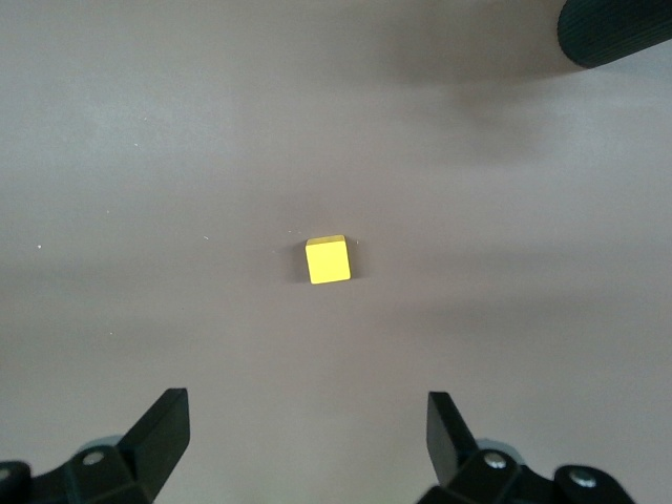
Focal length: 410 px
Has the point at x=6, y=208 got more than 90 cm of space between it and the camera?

No.

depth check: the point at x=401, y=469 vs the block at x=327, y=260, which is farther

Of the point at x=401, y=469 and the block at x=327, y=260, the more distant from the viewpoint is the point at x=401, y=469.

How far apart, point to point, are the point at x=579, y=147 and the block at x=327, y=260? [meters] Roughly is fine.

From the point at x=579, y=147 to the block at x=327, y=260 it is 0.36 m.

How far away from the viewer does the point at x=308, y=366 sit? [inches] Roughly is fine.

Along the camera's viewing axis, the point at x=308, y=366 is 23 in out.

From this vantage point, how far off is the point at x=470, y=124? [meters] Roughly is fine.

The estimated depth of the point at x=470, y=124 from the camera is 0.52 m.

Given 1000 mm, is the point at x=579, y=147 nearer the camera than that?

Yes.

